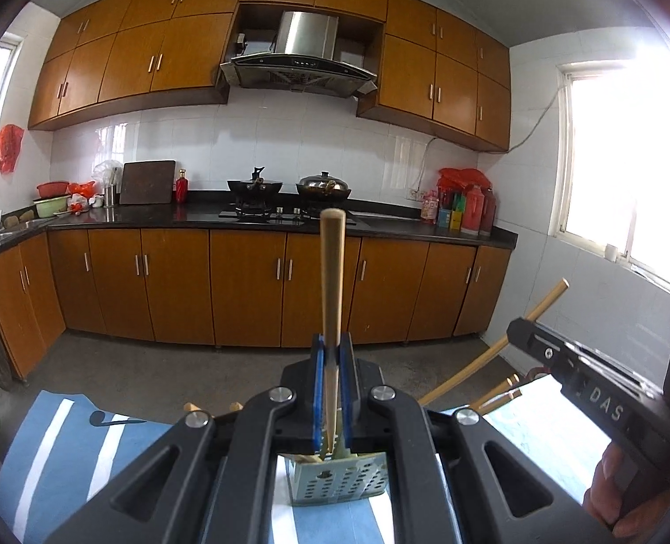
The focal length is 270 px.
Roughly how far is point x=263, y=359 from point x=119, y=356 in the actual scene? Somewhere around 90.4 centimeters.
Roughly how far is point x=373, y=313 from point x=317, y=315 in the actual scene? Somewhere around 33.2 centimeters.
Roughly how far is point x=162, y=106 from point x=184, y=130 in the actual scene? Somewhere around 26.7 centimeters.
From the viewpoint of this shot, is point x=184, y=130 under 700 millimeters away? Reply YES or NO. NO.
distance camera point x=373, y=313 Close to 156.5 centimeters.
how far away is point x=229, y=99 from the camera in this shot 144.9 centimeters.
